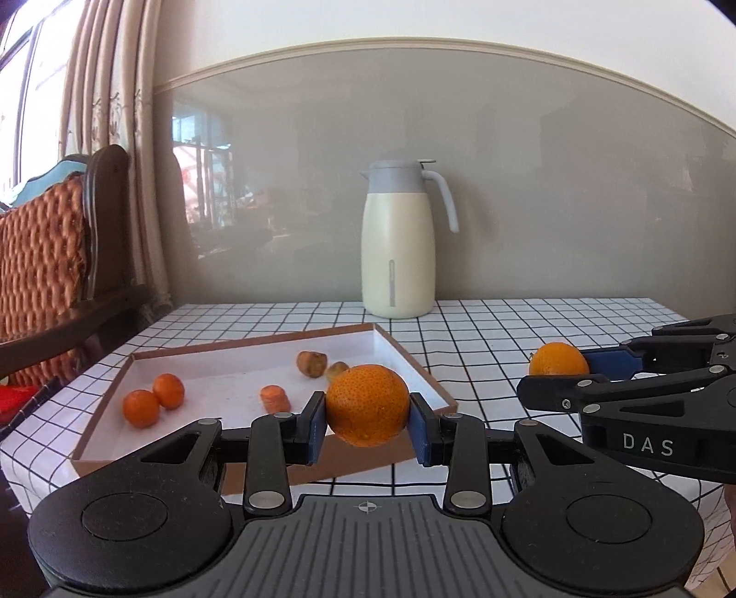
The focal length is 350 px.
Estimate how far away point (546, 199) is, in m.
0.641
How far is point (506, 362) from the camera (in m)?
0.433
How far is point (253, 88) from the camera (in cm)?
60.2
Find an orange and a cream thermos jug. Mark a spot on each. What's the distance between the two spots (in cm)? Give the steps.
Orange: at (366, 401), depth ≈ 13.2 cm
Cream thermos jug: at (397, 239), depth ≈ 55.6 cm
Difference across the image ≈ 16.7 cm
Depth difference = 55.6 - 13.2 = 42.4 cm
Total distance = sqrt(difference across the image^2 + depth difference^2) = sqrt(16.7^2 + 42.4^2) = 45.6 cm
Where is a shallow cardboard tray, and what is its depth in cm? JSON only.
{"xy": [223, 376], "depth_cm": 40.8}
